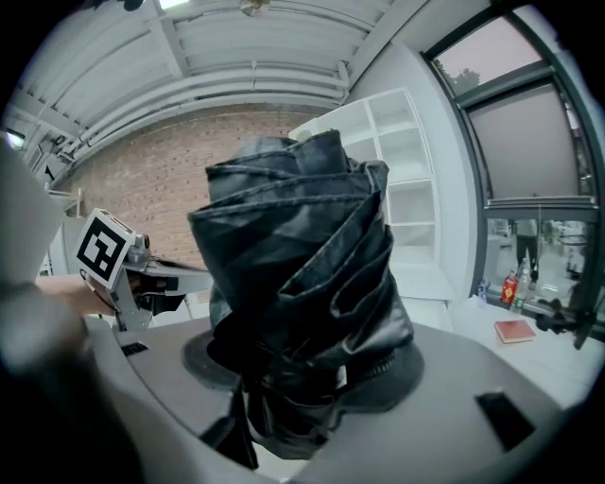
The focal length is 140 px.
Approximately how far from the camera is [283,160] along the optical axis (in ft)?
0.218

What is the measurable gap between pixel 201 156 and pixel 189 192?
1.260ft

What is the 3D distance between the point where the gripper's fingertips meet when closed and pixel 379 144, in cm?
101.6

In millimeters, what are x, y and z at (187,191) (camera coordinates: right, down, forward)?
(-1130, -476, 1129)

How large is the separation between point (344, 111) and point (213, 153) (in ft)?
4.116

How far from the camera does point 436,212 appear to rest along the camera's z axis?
1.993 ft

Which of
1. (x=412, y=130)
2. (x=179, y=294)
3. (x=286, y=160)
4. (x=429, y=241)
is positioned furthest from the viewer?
(x=429, y=241)

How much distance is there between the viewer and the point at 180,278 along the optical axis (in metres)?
0.145

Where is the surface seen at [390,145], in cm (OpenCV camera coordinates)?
(61.3, -67.0, 80.4)

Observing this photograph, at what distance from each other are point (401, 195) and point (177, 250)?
2031 mm

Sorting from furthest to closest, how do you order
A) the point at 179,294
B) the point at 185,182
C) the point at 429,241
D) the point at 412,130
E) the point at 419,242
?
the point at 185,182
the point at 419,242
the point at 429,241
the point at 412,130
the point at 179,294

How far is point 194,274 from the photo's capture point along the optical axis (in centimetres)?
16.2

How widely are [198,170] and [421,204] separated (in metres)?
1.926

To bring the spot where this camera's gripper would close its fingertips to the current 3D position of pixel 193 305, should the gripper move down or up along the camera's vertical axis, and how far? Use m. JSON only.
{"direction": "down", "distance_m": 0.636}

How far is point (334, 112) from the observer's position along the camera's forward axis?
2.780 ft

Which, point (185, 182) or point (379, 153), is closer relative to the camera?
point (379, 153)

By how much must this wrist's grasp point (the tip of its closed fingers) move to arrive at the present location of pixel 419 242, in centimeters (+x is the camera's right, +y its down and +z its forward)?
(89.1, -3.6, 81.3)

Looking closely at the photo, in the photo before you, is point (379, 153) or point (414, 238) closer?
point (379, 153)

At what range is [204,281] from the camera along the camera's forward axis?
179 millimetres

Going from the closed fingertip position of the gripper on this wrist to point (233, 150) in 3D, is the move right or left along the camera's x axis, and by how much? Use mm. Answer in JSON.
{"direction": "left", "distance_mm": 692}

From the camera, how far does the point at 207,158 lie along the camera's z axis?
1.149 m

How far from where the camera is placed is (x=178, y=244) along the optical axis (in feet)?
3.759

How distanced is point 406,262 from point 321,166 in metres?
0.976

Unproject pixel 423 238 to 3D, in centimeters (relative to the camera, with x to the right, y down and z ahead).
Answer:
(89.8, -1.1, 88.3)

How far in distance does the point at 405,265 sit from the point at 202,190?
5.751 feet

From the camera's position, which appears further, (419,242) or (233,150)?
(233,150)

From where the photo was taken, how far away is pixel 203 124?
3.556 ft
